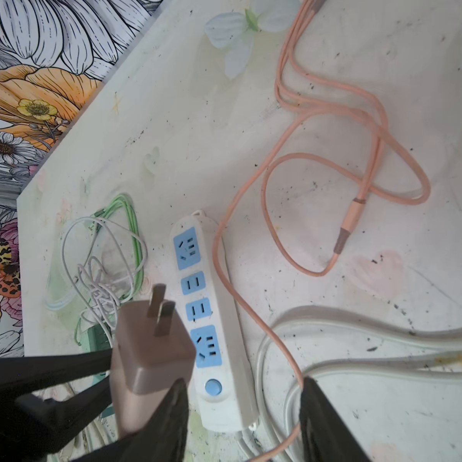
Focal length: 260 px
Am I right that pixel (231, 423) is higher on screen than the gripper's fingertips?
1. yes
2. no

2.

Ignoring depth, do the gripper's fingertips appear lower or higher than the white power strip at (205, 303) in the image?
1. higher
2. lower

2.

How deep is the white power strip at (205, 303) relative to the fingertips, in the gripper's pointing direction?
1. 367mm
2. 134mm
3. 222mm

2.

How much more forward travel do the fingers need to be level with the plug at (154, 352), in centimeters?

1.3cm

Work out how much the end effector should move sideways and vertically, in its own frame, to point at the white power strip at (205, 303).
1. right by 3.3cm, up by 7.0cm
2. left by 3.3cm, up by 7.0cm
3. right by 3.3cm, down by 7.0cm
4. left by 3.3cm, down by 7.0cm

4.

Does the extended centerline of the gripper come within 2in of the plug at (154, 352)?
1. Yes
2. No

1.

